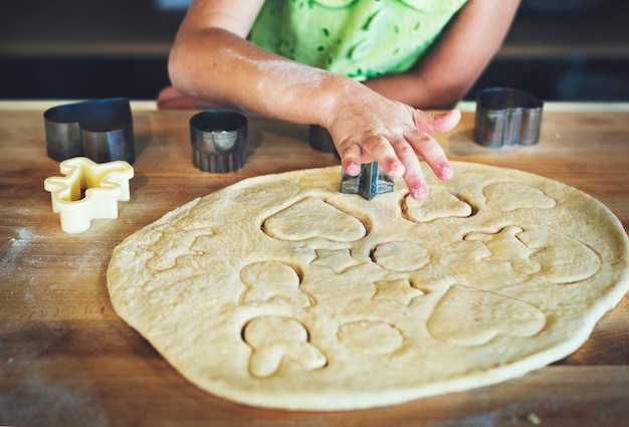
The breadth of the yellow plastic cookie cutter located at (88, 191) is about seven centimetres.
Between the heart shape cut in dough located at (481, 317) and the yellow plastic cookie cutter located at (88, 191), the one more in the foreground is the heart shape cut in dough.
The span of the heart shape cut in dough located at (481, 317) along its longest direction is eight centimetres.
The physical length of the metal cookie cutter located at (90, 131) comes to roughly eight centimetres.
